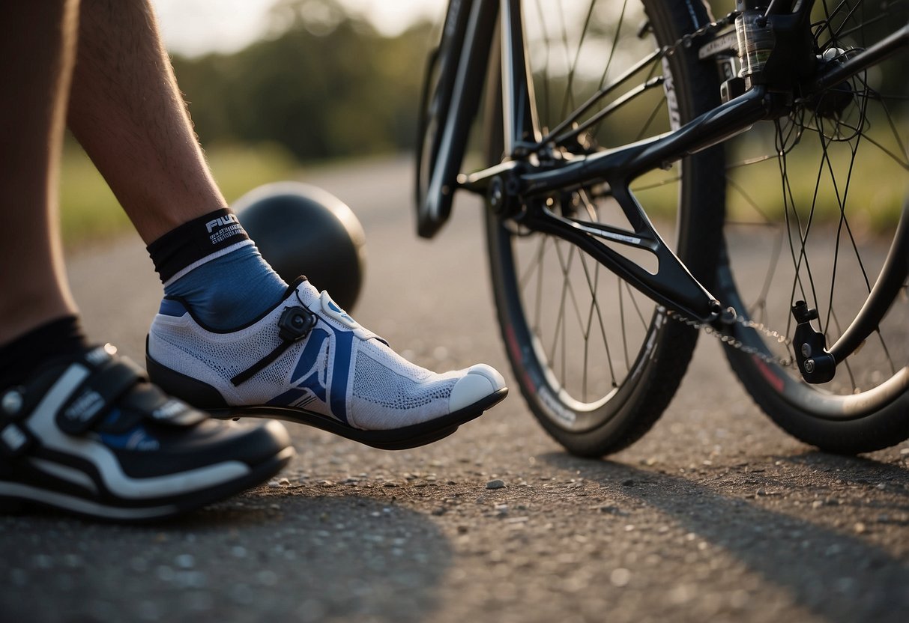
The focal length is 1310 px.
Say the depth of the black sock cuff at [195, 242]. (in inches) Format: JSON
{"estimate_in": 42}
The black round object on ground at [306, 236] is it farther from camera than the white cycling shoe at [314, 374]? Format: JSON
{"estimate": true}
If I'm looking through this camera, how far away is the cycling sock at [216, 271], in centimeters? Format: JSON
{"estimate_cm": 106}
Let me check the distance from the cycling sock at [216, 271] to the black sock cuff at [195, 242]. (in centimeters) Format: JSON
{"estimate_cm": 3}
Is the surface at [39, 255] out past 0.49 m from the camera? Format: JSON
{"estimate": true}
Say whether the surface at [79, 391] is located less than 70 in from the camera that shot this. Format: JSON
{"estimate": true}
